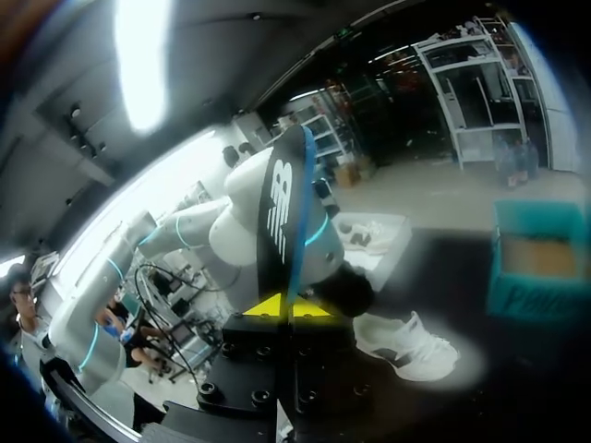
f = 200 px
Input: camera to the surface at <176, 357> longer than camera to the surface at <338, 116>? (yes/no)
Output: No.
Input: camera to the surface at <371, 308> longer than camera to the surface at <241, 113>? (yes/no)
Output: No.
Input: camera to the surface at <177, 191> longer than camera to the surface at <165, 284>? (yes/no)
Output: Yes.
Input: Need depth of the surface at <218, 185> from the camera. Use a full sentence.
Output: The range from the camera to the surface at <218, 185> is 4.32 m.
